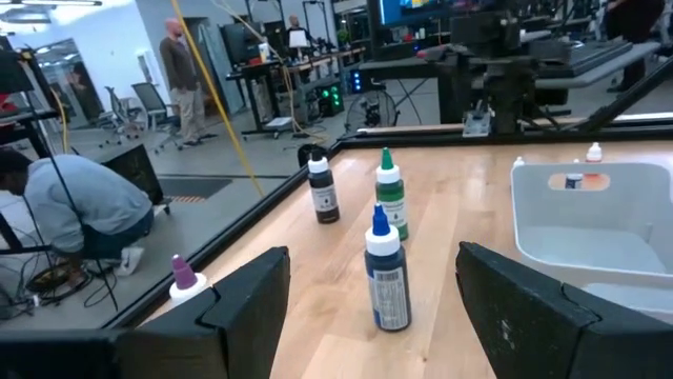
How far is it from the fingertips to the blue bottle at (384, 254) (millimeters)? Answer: 170 millimeters
